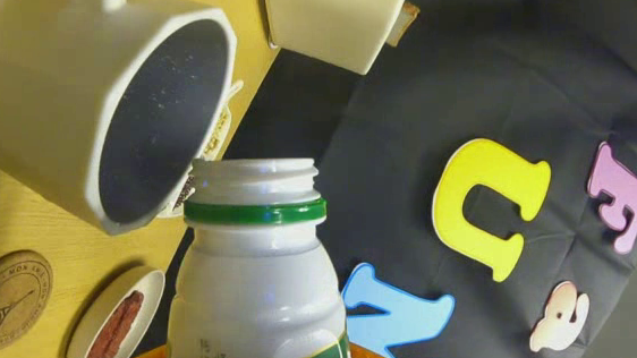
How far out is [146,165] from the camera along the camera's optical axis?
0.117 m

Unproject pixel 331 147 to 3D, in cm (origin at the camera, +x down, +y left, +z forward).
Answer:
(-7.3, -2.8, 75.7)

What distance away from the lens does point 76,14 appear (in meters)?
0.069

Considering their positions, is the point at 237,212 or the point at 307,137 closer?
the point at 237,212

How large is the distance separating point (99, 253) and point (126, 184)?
0.811ft

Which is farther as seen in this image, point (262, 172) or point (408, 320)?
point (408, 320)

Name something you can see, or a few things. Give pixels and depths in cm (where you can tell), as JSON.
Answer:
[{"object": "white cup", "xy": [76, 100], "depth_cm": 6.5}, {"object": "small dish", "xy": [115, 325]}]

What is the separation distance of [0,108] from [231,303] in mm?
84

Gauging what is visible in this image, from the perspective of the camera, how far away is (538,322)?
814 mm

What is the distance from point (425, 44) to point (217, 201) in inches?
32.99

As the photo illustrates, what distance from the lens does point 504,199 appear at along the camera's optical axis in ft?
2.645

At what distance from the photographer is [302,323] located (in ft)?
0.290

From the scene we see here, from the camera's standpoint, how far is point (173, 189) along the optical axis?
0.416ft

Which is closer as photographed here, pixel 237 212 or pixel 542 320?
pixel 237 212

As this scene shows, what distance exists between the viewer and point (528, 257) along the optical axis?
0.812 metres

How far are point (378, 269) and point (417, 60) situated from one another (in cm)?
53.4

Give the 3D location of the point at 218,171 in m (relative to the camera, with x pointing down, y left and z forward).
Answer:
(-0.002, 0.026, 0.094)

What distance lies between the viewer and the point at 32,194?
167mm
